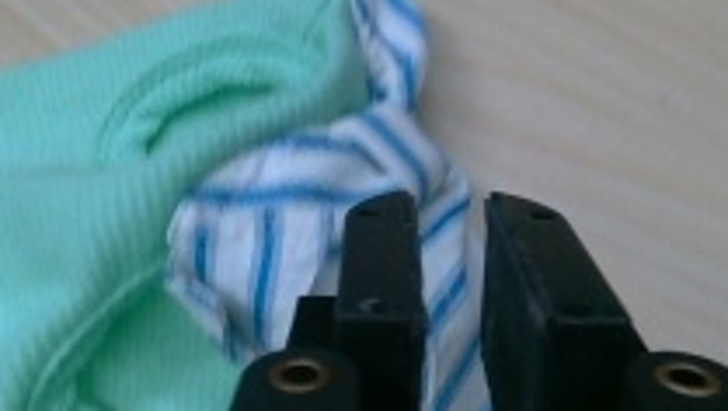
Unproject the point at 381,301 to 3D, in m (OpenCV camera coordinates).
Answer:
(0.002, 0.010, 0.078)

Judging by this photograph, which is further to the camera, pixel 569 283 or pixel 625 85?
pixel 625 85

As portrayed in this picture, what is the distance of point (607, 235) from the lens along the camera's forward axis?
0.642 feet

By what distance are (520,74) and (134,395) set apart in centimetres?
13.9

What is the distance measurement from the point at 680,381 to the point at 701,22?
192mm

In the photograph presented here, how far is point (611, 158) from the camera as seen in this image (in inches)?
8.18

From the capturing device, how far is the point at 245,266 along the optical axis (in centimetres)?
17.2

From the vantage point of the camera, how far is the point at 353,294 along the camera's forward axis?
0.259 feet

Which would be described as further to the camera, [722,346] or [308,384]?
[722,346]

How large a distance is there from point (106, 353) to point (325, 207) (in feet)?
0.218

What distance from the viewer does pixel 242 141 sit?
7.48 inches

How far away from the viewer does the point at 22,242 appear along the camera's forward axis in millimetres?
185

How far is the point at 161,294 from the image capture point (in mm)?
194

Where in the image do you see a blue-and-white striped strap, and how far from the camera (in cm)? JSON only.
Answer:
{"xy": [332, 182], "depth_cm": 17.9}

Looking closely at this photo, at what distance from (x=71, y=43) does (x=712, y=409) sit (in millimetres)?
229

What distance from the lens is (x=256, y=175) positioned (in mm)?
181

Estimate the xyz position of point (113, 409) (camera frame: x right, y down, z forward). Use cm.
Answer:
(-5.9, 4.8, 18.0)

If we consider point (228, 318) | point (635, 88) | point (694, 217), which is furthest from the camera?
point (635, 88)
